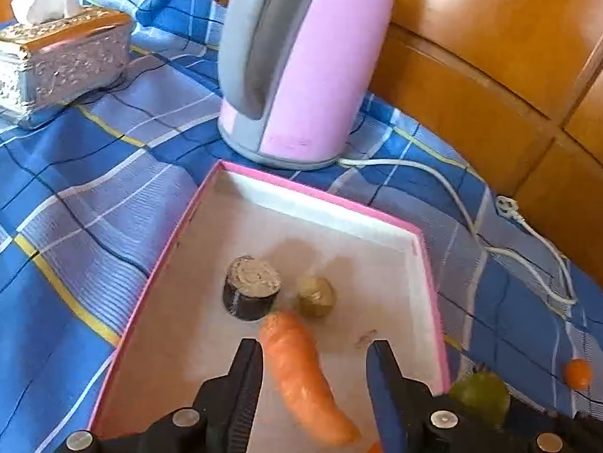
**Question:** Teleop here, how wide is the orange carrot seen at (291,355) so I can set the jaws?
**Answer:** 25 millimetres.

**Question:** From the camera, how far is the pink kettle?
**Answer:** 245 millimetres.

**Question:** Find the distance between the pink kettle seen at (307,17) and the tissue box seen at (33,65).
**Answer:** 264 millimetres.

**Question:** How far does the tissue box lie from the point of view of this shot?
**Answer:** 233 millimetres.

